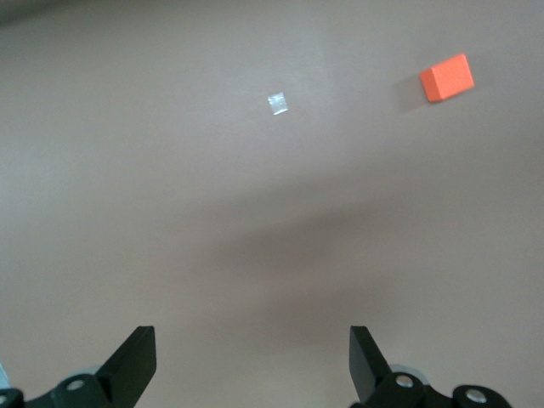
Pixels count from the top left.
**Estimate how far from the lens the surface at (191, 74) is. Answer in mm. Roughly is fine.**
around 531mm

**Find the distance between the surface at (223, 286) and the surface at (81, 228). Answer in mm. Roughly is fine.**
around 280mm

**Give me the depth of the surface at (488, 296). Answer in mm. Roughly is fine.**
around 595mm

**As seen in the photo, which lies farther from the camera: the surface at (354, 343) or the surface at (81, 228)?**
the surface at (81, 228)

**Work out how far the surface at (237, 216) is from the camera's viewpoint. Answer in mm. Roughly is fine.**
around 579mm

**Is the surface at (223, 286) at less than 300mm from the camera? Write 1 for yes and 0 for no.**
0

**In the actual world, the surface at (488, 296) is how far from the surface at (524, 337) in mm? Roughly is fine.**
around 113mm

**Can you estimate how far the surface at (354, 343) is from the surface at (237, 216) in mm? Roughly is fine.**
around 452mm

